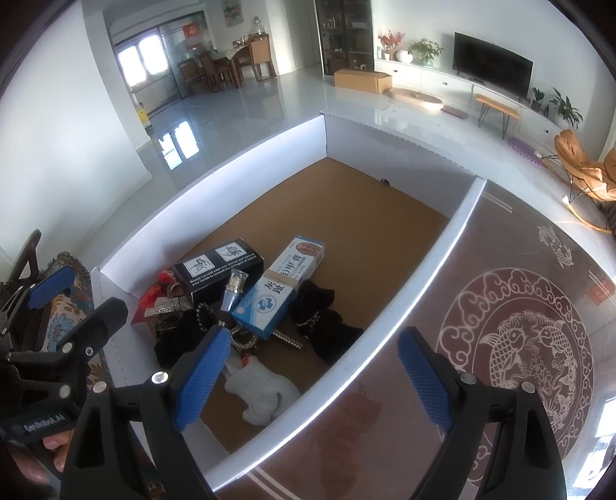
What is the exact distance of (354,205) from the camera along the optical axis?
386mm

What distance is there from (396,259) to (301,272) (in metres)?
0.136

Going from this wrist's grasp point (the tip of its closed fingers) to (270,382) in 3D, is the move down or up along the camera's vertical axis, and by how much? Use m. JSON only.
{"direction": "down", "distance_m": 0.080}

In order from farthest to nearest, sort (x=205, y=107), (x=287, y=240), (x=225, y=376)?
(x=205, y=107) > (x=287, y=240) > (x=225, y=376)

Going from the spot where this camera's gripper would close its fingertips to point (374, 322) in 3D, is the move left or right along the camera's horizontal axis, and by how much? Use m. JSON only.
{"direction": "right", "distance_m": 0.051}

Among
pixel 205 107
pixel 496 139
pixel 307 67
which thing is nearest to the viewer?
pixel 496 139

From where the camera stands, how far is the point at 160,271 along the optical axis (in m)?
0.325

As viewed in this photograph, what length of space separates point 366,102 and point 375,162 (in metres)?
2.239

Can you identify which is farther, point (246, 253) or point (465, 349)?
point (246, 253)

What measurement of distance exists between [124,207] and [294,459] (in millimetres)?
2139

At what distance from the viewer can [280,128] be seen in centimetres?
186.9

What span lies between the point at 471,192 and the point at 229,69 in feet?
14.438

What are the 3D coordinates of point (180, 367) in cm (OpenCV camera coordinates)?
(-5.0, 3.9, 7.4)

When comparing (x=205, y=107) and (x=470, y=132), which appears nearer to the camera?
(x=470, y=132)

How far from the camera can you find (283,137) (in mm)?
359

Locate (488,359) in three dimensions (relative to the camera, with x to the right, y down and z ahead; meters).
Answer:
(0.223, 0.120, 0.220)

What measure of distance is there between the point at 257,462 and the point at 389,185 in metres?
0.443

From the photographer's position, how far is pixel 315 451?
197mm

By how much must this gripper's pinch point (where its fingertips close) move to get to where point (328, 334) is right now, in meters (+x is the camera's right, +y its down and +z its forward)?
(0.016, 0.039, 0.117)

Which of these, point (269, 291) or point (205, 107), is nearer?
point (269, 291)

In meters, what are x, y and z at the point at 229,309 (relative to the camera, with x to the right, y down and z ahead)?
(-0.093, 0.050, 0.252)

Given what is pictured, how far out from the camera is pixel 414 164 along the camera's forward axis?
335 mm

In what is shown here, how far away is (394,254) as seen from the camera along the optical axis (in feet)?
1.063

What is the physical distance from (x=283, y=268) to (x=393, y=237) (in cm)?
17.1

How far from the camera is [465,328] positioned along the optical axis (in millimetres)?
249

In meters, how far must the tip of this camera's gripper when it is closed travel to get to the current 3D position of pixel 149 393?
0.092

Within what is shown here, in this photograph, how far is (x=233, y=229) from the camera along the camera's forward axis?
1.242ft
